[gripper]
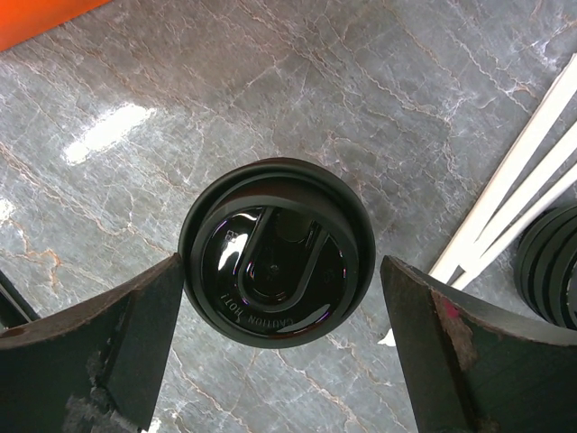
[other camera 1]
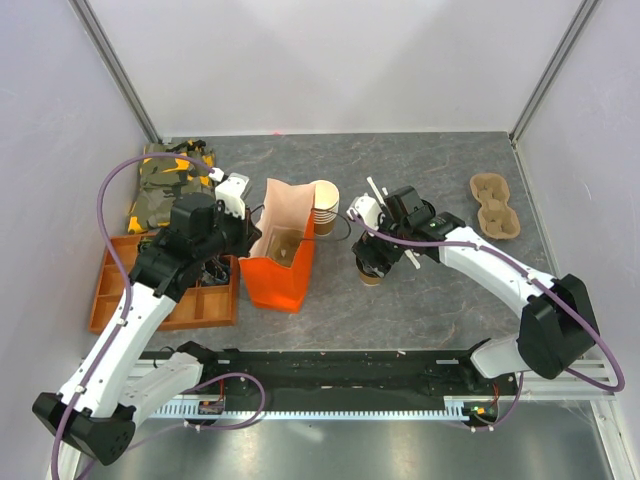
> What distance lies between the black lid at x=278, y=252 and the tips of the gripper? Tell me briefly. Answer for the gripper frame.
The Euclidean distance from the gripper fingertips to the black lid at x=278, y=252 is 0.7 centimetres.
